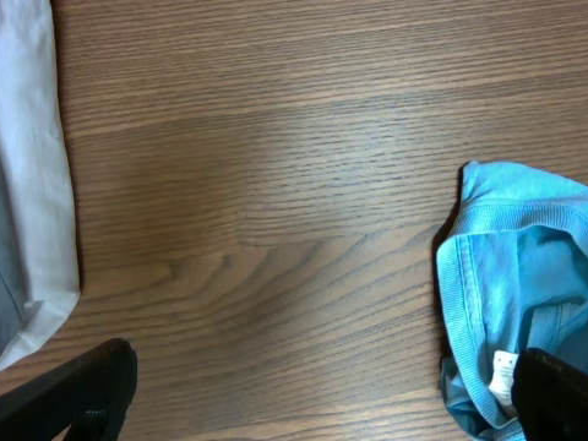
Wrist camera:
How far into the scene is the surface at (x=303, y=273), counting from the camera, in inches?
10.7
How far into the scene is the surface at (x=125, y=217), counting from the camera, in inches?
10.5
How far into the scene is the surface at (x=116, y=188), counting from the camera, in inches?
10.4
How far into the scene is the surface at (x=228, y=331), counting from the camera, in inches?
10.8
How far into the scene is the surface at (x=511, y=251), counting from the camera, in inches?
9.7
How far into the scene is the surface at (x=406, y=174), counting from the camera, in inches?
10.5
